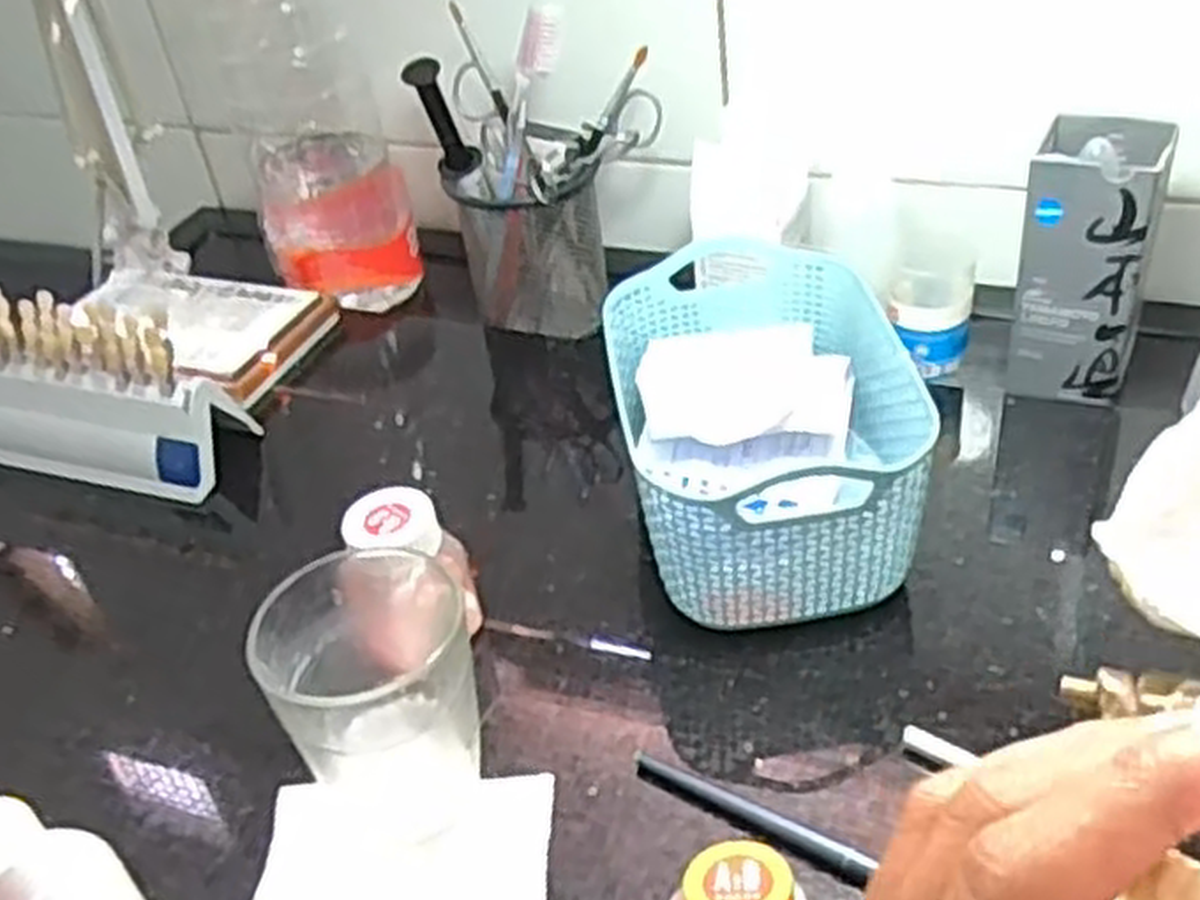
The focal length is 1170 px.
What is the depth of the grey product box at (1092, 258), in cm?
56.9
